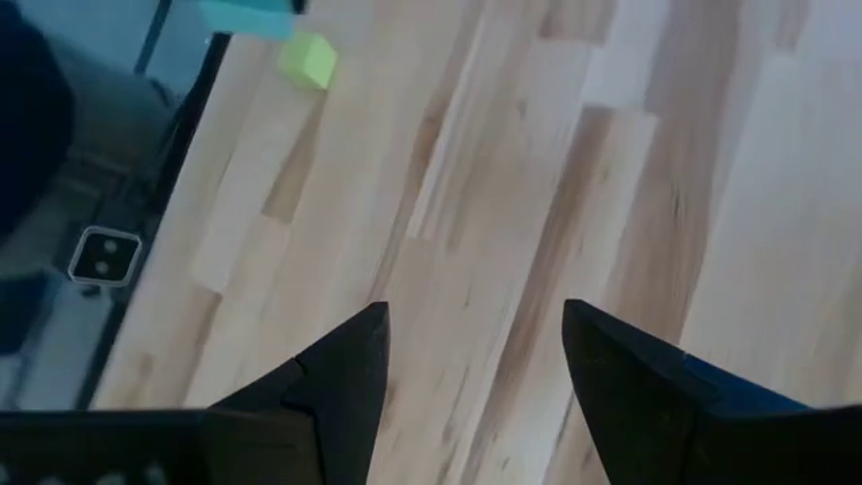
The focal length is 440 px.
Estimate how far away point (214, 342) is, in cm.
33.5
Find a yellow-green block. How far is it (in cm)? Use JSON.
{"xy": [310, 55], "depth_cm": 32.1}
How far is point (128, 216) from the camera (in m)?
0.368
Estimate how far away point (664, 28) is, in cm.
26.2
